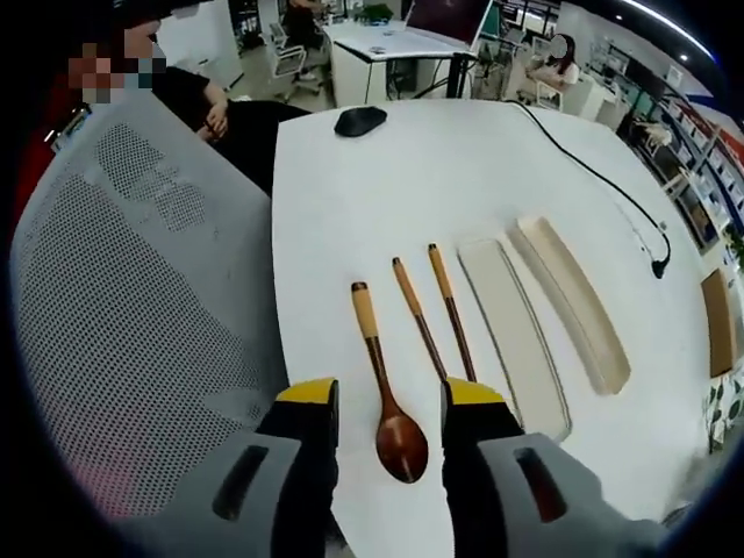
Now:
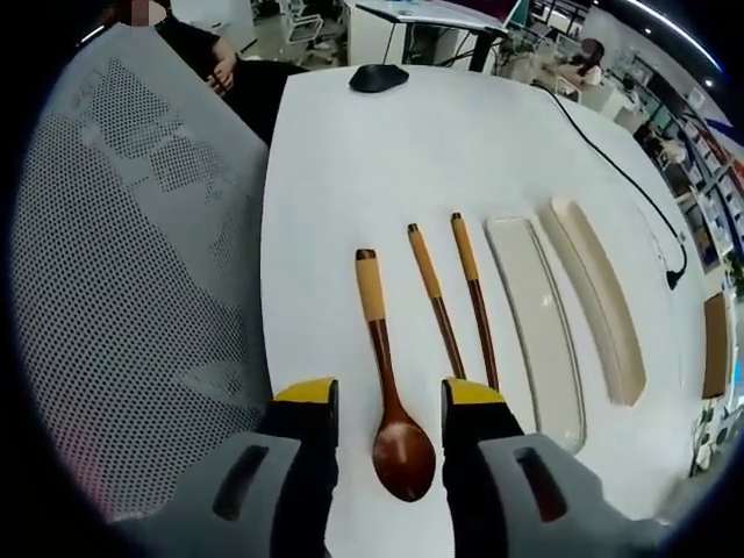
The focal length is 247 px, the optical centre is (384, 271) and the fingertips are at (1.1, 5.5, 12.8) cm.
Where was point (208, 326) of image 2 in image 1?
[229, 358]
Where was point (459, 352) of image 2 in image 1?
[441, 359]
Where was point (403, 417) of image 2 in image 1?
[399, 413]
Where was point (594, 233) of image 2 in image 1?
[563, 244]
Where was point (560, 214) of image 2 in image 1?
[528, 232]
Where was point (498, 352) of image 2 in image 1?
[474, 357]
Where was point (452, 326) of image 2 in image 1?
[433, 337]
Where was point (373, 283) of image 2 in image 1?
[367, 308]
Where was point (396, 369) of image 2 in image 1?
[389, 375]
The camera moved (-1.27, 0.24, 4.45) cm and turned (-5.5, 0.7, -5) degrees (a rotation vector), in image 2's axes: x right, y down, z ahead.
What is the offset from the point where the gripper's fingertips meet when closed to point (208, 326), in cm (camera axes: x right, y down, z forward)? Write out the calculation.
Same point in image 1: (229, 358)
Lens distortion: too large to triangulate
Depth ≈ 14.6 cm
Right of the camera ≈ -13.1 cm
Down from the camera ≈ 4.1 cm
Offset = (right, down, depth) - fingertips = (-13.1, 4.1, 14.6) - (1.1, 5.5, 12.8) = (-14.2, -1.4, 1.8) cm
Would closing now pinch that exact spot? no
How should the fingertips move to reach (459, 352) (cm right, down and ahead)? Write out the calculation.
Same point in image 1: (441, 359)
Lens distortion: too large to triangulate
Depth ≈ 16.1 cm
Right of the camera ≈ 5.3 cm
Down from the camera ≈ 5.7 cm
Offset = (right, down, depth) - fingertips = (5.3, 5.7, 16.1) - (1.1, 5.5, 12.8) = (4.2, 0.2, 3.3) cm
Would closing now pinch that exact spot? no
